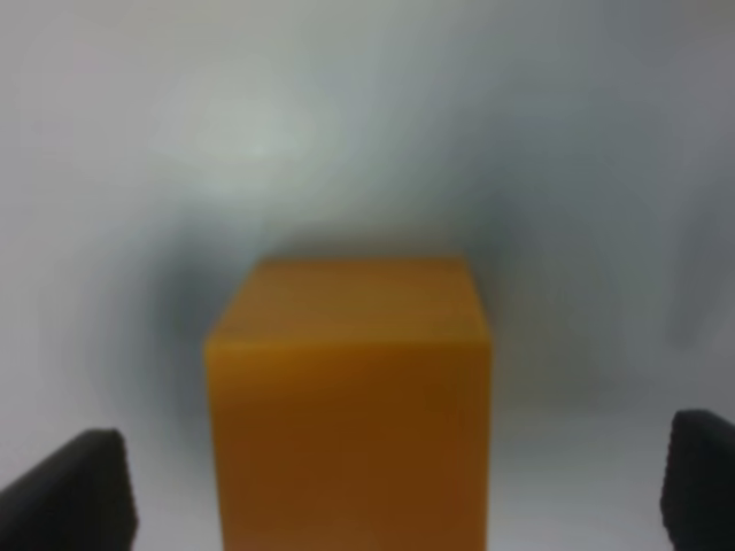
more distant: the orange cube @ 350,380 or the point at 355,24:
the point at 355,24
the point at 211,83/the point at 157,493 closer to camera:
the point at 211,83
nearer item, the point at 78,515 vs the point at 604,117:
the point at 78,515
viewer distance to the point at 107,514:
10.5 centimeters
the point at 157,493 / the point at 604,117 distance:
12.9 centimeters
measured distance the point at 355,24 to the orange cube @ 350,380:
6.9 centimeters
the point at 93,129 depth value:
14.0 centimeters
